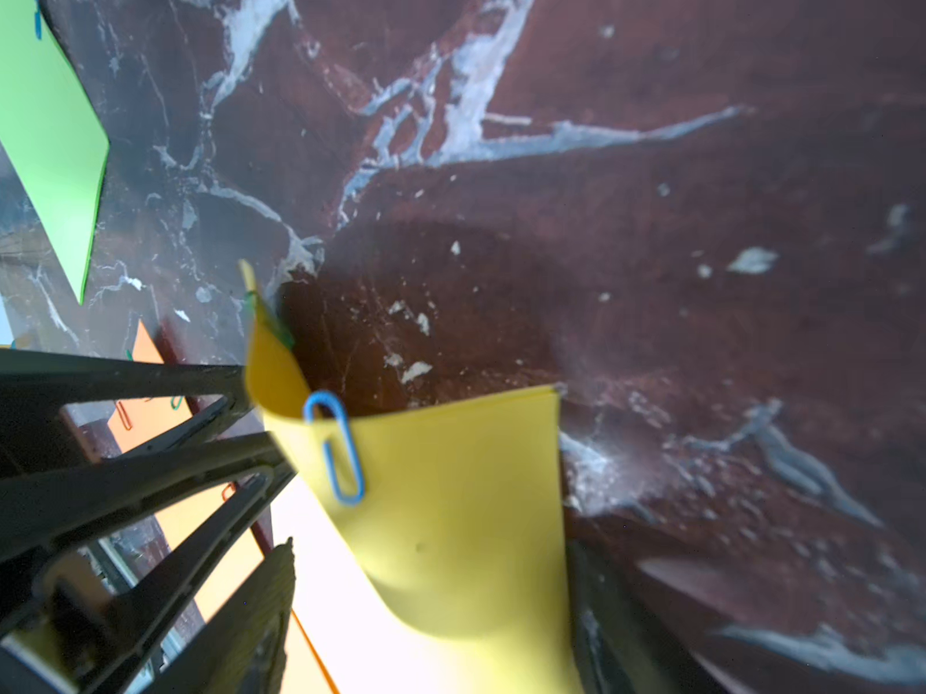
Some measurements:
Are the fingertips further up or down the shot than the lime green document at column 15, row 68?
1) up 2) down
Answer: 2
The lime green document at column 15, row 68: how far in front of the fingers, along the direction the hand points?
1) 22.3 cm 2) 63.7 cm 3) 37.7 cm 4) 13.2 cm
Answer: 1
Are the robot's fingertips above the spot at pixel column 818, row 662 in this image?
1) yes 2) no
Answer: 1
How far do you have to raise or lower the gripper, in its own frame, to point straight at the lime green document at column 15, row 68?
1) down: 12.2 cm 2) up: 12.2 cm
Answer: 2
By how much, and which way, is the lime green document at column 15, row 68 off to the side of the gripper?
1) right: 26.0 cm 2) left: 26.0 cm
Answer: 2
